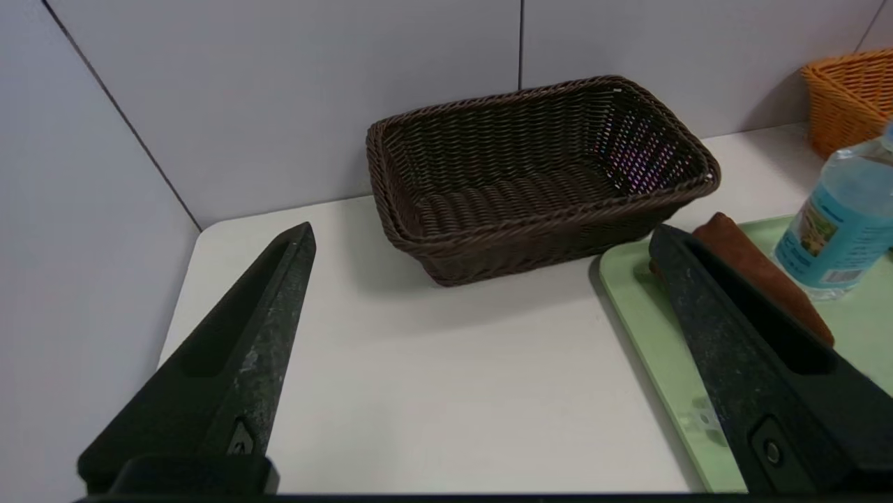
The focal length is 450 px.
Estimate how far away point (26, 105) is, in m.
0.34
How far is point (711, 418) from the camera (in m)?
0.33
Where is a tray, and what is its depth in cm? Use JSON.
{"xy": [857, 315], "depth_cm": 38.0}
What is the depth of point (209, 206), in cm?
53.6
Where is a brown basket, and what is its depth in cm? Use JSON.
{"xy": [528, 177], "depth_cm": 53.5}
